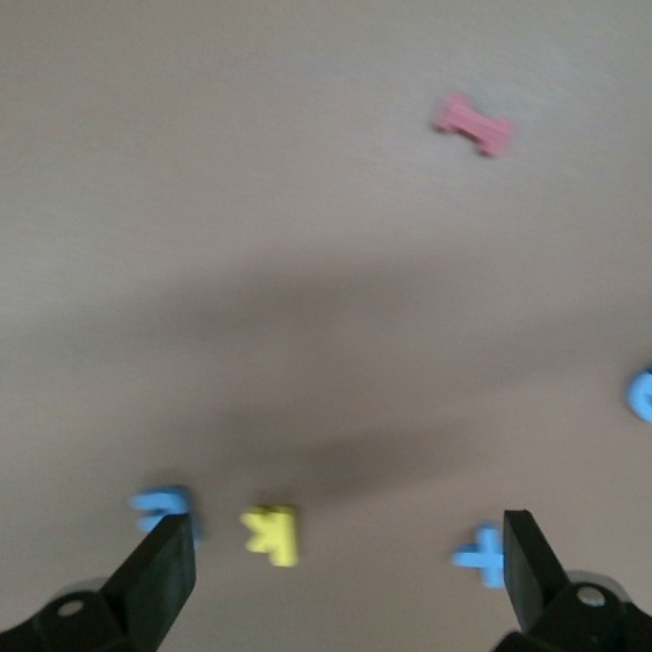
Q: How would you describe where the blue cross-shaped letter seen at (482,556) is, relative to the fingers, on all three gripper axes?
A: 7 cm to the right, 8 cm down, 11 cm forward
